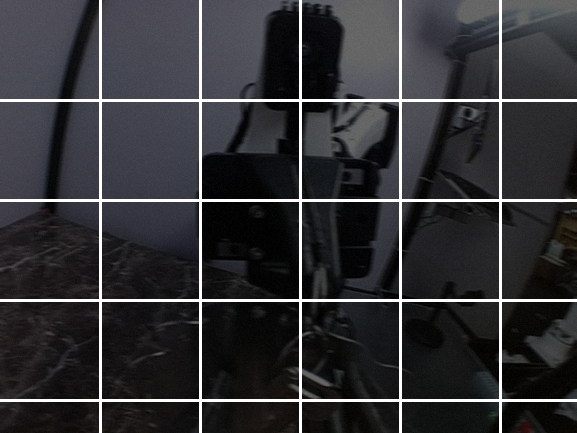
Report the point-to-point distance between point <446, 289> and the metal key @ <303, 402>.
68.8 cm
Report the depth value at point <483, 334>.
115.6 cm
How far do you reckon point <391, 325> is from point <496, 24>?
73.8 cm
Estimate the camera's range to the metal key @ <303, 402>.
8.1 cm
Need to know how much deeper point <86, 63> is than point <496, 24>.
21.5 cm
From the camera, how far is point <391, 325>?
69.8 cm
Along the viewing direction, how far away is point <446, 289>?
64.2 cm
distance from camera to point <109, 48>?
66.2 cm
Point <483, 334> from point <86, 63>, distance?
184.1 cm
